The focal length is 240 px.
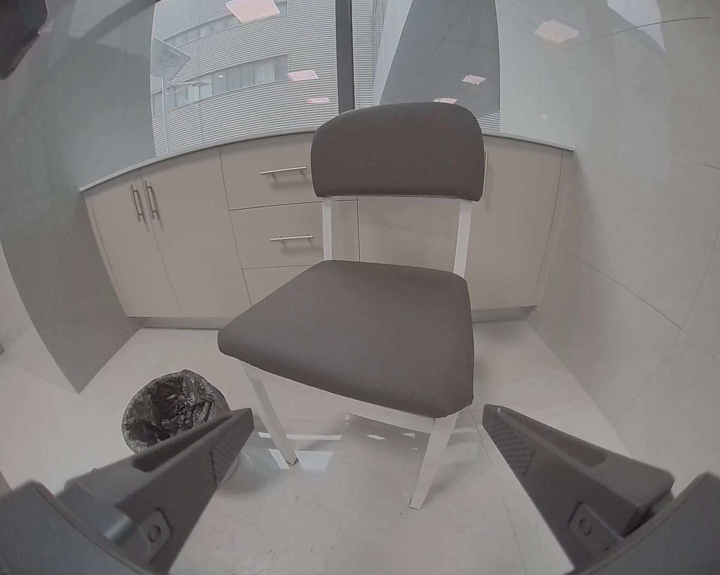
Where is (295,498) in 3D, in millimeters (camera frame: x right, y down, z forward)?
(-157, 508, 461)

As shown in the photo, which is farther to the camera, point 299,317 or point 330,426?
point 330,426

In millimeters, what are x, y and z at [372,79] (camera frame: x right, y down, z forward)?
(56, -993, 950)

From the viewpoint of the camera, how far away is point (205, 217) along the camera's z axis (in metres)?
0.77

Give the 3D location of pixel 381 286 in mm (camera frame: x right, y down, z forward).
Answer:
(41, -2, 460)

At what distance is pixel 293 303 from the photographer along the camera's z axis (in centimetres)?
40.9

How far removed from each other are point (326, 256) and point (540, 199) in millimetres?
785

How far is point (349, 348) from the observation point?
0.978 feet

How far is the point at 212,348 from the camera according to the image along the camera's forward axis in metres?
0.97

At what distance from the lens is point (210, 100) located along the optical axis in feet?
3.26

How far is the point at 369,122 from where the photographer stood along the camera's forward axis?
0.46m

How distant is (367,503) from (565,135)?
1350 millimetres

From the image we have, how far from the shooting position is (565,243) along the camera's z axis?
74.9 cm

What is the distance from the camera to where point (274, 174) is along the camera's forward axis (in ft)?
2.35

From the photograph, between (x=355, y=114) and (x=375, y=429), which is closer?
(x=355, y=114)

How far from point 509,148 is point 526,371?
795 mm

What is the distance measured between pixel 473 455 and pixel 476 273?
0.63 metres

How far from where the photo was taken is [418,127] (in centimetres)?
43.6

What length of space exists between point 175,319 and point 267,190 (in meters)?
0.84

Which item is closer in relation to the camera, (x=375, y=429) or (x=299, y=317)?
(x=299, y=317)

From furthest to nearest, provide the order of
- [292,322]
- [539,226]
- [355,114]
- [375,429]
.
[539,226] → [375,429] → [355,114] → [292,322]

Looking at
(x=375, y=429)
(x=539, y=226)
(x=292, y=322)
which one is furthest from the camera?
(x=539, y=226)

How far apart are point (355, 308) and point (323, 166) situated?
14.04 inches
